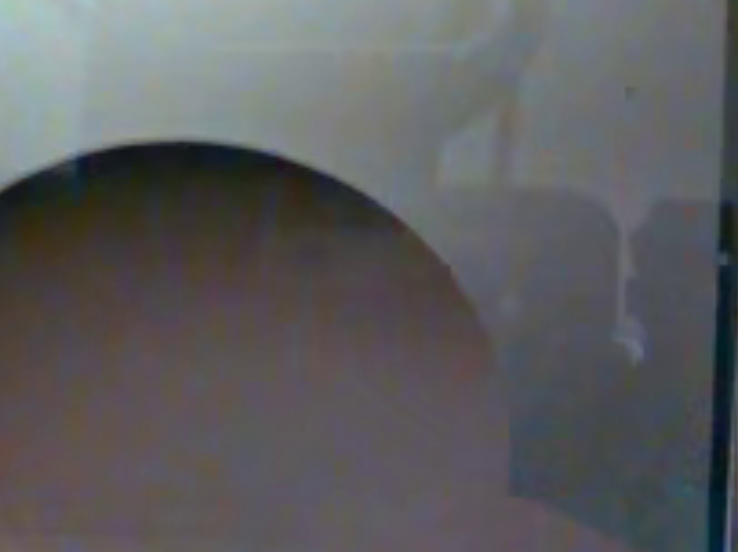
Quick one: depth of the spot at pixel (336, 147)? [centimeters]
The image puts the spot at pixel (336, 147) at a depth of 8cm.
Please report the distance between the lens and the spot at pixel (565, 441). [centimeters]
The camera's distance to the spot at pixel (565, 441) comes out to 9cm.
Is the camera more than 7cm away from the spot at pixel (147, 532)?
Yes
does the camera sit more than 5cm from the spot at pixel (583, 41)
Yes
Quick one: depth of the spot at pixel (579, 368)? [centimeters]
In this image, the depth of the spot at pixel (579, 368) is roughly 9cm.
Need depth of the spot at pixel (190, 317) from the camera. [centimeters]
The camera's distance to the spot at pixel (190, 317) comes out to 9cm.
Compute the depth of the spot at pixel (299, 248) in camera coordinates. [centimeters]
Looking through the camera, the spot at pixel (299, 248) is about 9cm away.
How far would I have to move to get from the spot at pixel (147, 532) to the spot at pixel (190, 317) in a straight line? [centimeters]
The spot at pixel (147, 532) and the spot at pixel (190, 317) sit about 2cm from each other.
